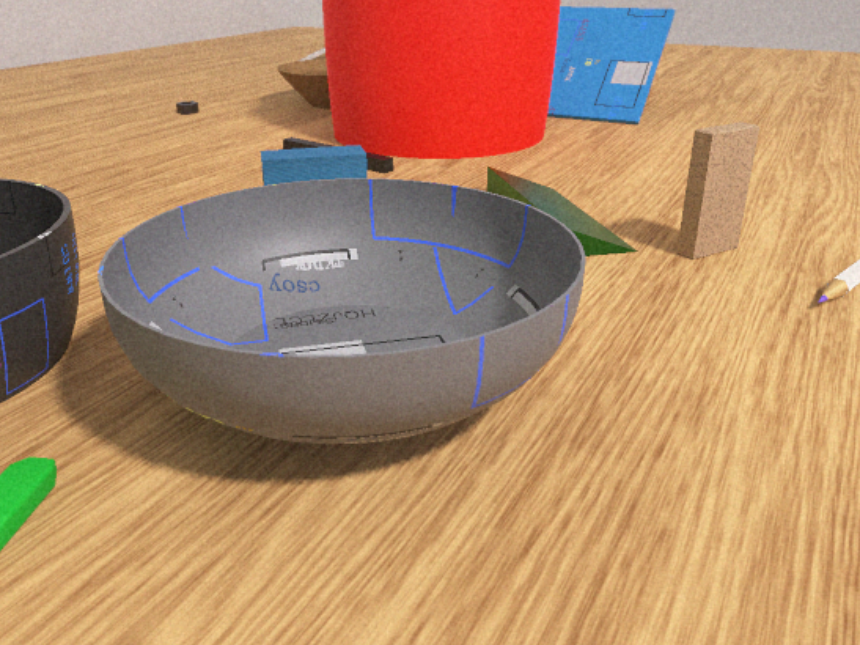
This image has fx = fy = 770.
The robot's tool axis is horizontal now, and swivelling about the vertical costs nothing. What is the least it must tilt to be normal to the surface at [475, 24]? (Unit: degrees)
1 deg
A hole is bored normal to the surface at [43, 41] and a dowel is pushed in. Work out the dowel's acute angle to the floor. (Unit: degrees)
0 deg
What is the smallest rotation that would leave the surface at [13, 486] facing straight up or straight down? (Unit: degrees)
0 deg
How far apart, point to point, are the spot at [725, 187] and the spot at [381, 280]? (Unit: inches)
8 inches
